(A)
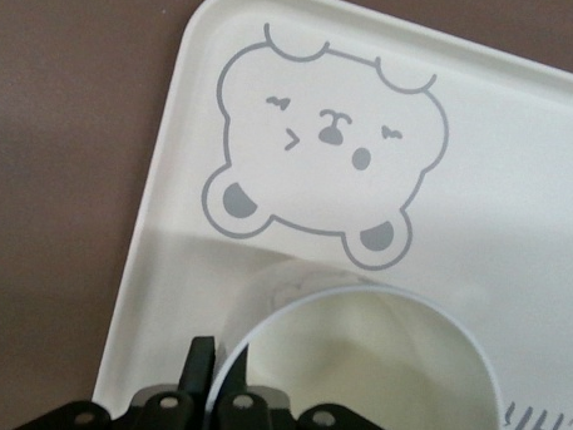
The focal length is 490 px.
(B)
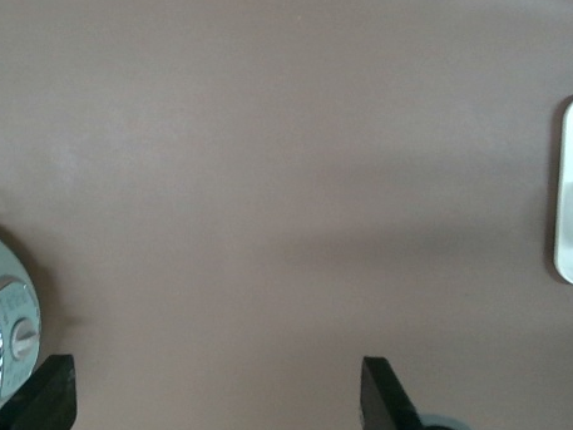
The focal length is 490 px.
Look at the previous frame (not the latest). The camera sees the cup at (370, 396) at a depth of 19.3 centimeters.
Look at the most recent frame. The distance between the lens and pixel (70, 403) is 14.5 centimeters.
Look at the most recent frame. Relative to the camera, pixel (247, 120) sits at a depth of 54.9 centimeters.
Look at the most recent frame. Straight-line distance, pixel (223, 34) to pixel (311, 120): 13.9 centimeters.
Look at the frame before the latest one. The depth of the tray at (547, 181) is 23.0 centimeters.
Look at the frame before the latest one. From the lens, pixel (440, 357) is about 16.5 centimeters away.
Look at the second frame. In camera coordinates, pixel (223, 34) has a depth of 53.6 centimeters.
